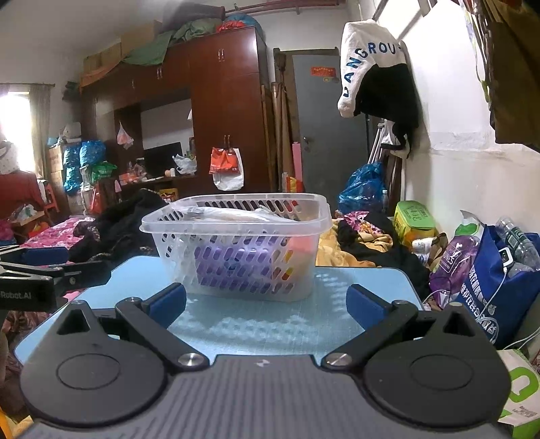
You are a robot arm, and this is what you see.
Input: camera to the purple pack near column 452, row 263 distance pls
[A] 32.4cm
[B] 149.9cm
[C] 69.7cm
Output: [C]
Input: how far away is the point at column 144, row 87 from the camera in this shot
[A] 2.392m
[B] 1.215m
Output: [A]
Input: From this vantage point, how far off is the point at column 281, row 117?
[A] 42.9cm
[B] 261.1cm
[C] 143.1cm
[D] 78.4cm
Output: [B]
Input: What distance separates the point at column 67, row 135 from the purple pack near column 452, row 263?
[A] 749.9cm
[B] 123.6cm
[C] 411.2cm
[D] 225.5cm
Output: [C]
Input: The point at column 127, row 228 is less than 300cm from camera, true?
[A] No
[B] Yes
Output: [B]
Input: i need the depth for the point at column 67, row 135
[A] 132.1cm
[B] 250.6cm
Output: [B]
